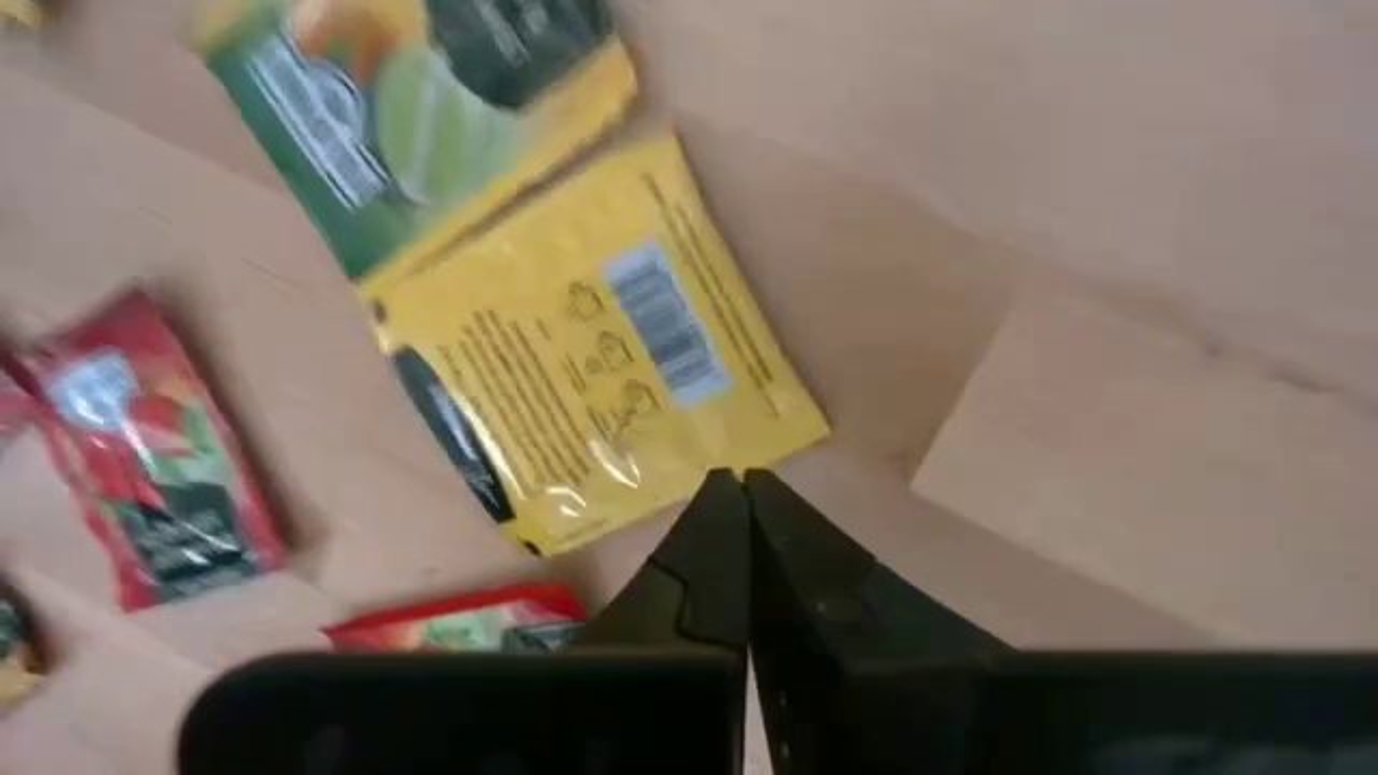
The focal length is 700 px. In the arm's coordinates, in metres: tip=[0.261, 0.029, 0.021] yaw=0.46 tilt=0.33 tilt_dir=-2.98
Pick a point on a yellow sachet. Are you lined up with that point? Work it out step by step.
Yellow sachet: at (593, 367)
Spot straight below the gripper: (783, 450)
Offset right in the image ≈ -0.037 m
Offset up in the image ≈ 0.014 m
Image right, in the arm's axes = (cos(yaw), sin(yaw)) = (cos(0.46), sin(0.46)) = (0.896, 0.444)
Image up, in the arm's axes = (-sin(yaw), cos(yaw)) = (-0.444, 0.896)
Move = offset right · image right + offset up · image up = -0.037 · (0.896, 0.444) + 0.014 · (-0.444, 0.896) = (-0.039, -0.004) m
Target = tip + move = (0.261, 0.029) + (-0.039, -0.004) = (0.222, 0.025) m
Length of the move = √((-0.039)² + (-0.004)²) = 0.039 m
Lined up (within 0.02 m)? 0.039 ≥ 0.02, so no
